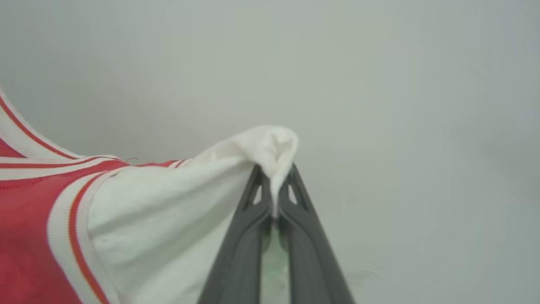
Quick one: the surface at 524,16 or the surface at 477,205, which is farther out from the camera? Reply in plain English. Given the surface at 477,205 and the surface at 524,16, the farther one from the lens is the surface at 477,205.
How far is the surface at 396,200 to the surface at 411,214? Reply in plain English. The distance of the surface at 396,200 from the surface at 411,214 is about 1.7 inches.
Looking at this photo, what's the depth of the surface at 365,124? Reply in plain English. Looking through the camera, the surface at 365,124 is about 17.3 inches away.
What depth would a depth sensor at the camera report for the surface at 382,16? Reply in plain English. Relative to the camera, the surface at 382,16 sits at a depth of 14.7 inches.
